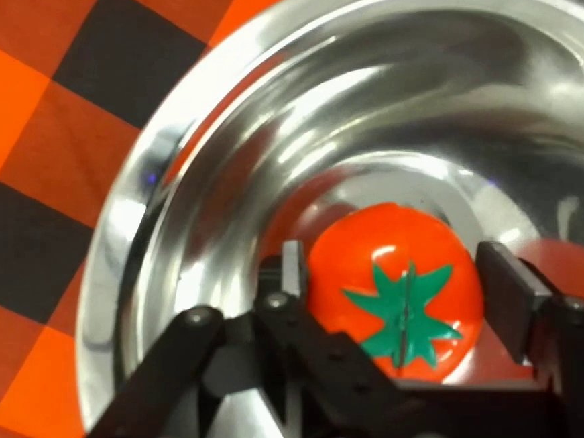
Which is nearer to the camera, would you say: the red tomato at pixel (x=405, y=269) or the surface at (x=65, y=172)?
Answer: Looking at the red tomato at pixel (x=405, y=269) and the surface at (x=65, y=172), the camera sits closer to the red tomato at pixel (x=405, y=269).
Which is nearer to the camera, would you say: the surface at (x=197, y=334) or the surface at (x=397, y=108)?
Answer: Looking at the surface at (x=197, y=334) and the surface at (x=397, y=108), the camera sits closer to the surface at (x=197, y=334).
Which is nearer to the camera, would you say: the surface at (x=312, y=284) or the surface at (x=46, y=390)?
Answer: Looking at the surface at (x=312, y=284) and the surface at (x=46, y=390), the camera sits closer to the surface at (x=312, y=284).
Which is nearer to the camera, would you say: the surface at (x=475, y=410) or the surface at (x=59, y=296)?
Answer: Looking at the surface at (x=475, y=410) and the surface at (x=59, y=296), the camera sits closer to the surface at (x=475, y=410).
